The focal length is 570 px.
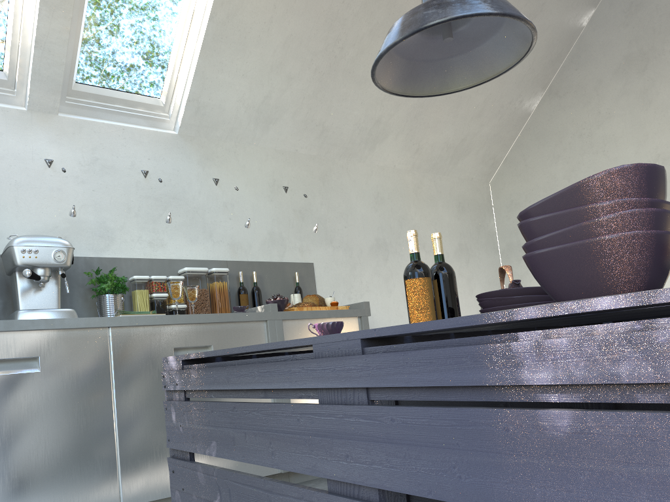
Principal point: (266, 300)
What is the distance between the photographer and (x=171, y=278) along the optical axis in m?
3.60

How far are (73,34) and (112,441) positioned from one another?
2.33m

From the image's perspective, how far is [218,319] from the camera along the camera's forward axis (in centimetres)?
326

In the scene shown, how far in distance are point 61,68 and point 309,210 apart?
202cm

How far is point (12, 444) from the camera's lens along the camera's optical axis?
2.61 meters

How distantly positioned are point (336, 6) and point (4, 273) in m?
2.76

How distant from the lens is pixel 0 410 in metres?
2.61

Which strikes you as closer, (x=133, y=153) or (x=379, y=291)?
(x=133, y=153)

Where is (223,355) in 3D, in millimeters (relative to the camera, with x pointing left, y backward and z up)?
(97, -1333, -131)

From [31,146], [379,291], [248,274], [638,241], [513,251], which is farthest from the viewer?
[513,251]

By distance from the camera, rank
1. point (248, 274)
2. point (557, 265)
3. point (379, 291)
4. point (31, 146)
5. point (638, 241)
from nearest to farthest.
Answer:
point (638, 241) → point (557, 265) → point (31, 146) → point (248, 274) → point (379, 291)

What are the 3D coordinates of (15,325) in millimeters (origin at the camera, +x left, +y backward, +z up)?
(1162, -2668, -118)

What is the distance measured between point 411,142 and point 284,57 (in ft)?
5.20

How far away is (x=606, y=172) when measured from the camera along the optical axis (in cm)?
85

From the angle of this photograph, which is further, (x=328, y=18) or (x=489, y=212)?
(x=489, y=212)

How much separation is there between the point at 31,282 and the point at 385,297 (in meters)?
2.85

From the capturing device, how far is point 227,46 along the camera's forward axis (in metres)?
3.70

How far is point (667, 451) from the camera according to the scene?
1.82ft

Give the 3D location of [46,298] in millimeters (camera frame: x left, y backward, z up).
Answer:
(1176, -3093, 8)

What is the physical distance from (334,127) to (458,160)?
5.18ft

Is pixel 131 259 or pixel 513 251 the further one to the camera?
pixel 513 251

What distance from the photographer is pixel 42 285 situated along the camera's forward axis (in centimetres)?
302

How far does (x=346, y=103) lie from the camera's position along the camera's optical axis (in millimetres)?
4406
